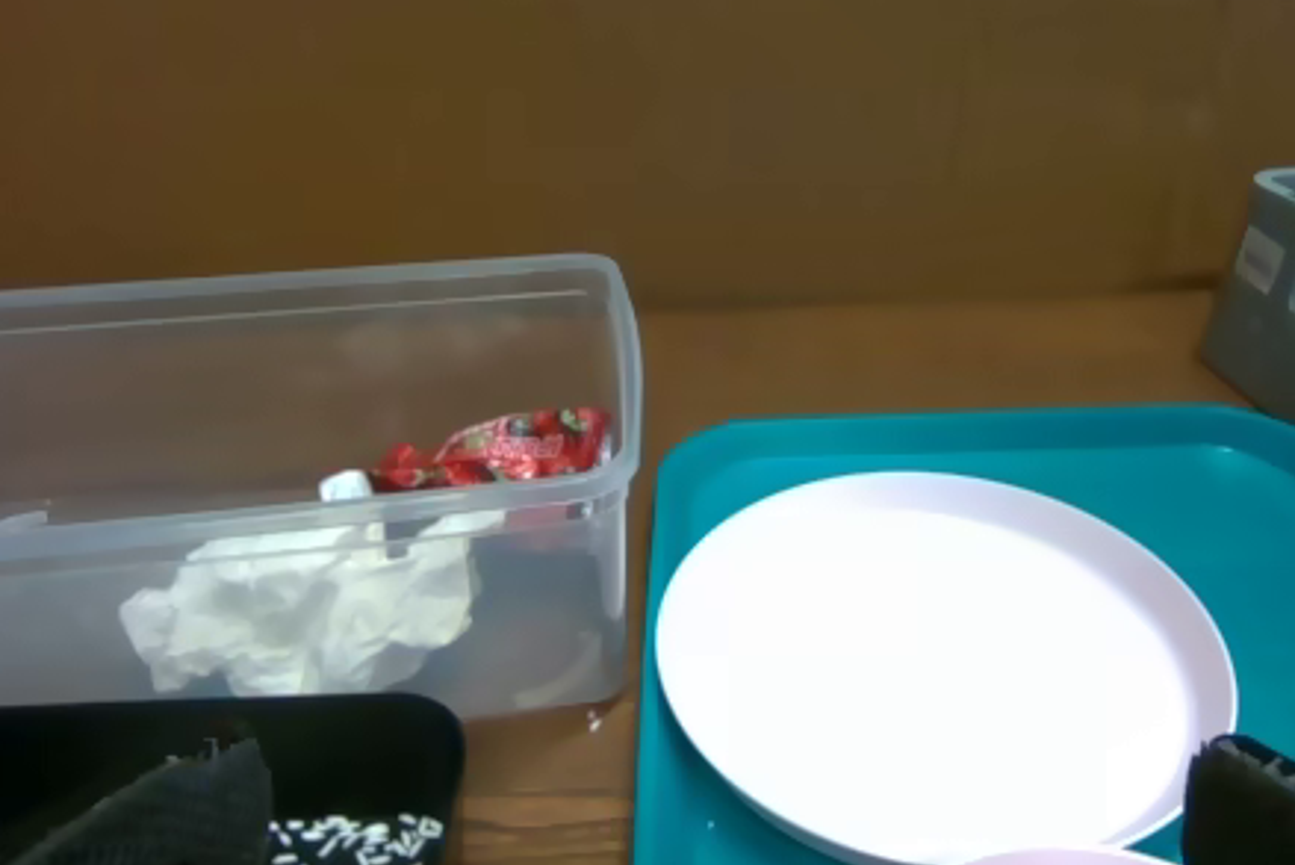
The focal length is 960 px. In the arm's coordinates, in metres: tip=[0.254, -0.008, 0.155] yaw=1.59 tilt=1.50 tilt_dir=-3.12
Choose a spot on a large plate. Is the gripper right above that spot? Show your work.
Large plate: at (933, 650)
Going straight down, the gripper lands: below the image
Offset right in the image ~ 0.071 m
Offset up in the image ~ 0.191 m
Image right, in the arm's axes = (cos(yaw), sin(yaw)) = (cos(1.59), sin(1.59)) = (-0.019, 1.000)
Image up, in the arm's axes = (-sin(yaw), cos(yaw)) = (-1.000, -0.019)
Move = offset right * image right + offset up * image up = 0.071 * (-0.019, 1.000) + 0.191 * (-1.000, -0.019) = (-0.192, 0.067) m
Goal = tip + move = (0.254, -0.008) + (-0.192, 0.067) = (0.062, 0.059) m
Length of the move = sqrt((-0.192)**2 + 0.067**2) = 0.203 m
Lined up (within 0.02 m)? 0.203 >= 0.02, so no
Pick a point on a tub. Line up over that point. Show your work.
Tub: at (228, 343)
Going straight down, the gripper lands: below the image
Offset right in the image ~ -0.219 m
Offset up in the image ~ 0.311 m
Image right, in the arm's axes = (cos(yaw), sin(yaw)) = (cos(1.59), sin(1.59)) = (-0.019, 1.000)
Image up, in the arm's axes = (-sin(yaw), cos(yaw)) = (-1.000, -0.019)
Move = offset right * image right + offset up * image up = -0.219 * (-0.019, 1.000) + 0.311 * (-1.000, -0.019) = (-0.307, -0.225) m
Goal = tip + move = (0.254, -0.008) + (-0.307, -0.225) = (-0.053, -0.233) m
Length of the move = sqrt((-0.307)**2 + (-0.225)**2) = 0.381 m
Already lined up (within 0.02 m)? 0.381 >= 0.02, so no
